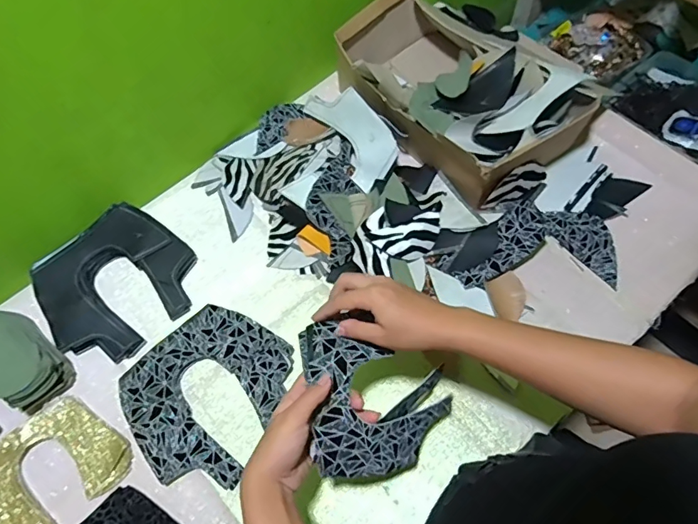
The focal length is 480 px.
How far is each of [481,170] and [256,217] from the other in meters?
0.328

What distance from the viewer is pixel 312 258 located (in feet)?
2.166

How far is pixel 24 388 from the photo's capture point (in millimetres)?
541

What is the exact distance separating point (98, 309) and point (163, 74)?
0.319m

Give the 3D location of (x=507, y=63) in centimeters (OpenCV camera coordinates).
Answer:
(22.1, -27.6, 66.3)

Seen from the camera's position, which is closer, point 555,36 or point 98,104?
point 98,104

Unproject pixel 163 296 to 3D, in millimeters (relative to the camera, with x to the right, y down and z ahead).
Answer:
(-249, 46, 638)

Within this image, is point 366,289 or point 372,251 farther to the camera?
point 372,251

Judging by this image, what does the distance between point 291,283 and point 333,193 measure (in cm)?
13.7

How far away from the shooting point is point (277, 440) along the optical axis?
16.37 inches

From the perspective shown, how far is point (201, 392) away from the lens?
0.593 metres

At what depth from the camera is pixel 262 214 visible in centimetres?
71.0

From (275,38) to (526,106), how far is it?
1.180 feet

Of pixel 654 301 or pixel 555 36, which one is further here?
pixel 555 36

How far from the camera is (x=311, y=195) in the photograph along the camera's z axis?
2.151 feet

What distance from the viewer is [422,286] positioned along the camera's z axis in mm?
627

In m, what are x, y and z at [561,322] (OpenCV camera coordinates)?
(0.273, 0.078, 0.613)

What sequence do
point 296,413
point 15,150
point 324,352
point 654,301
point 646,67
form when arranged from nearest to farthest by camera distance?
point 296,413 → point 324,352 → point 15,150 → point 654,301 → point 646,67

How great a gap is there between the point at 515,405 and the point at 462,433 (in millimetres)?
72

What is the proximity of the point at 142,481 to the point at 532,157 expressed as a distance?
0.620m

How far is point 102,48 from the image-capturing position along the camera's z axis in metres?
0.545

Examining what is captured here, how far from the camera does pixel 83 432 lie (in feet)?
1.897

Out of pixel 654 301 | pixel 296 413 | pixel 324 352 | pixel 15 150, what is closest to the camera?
pixel 296 413
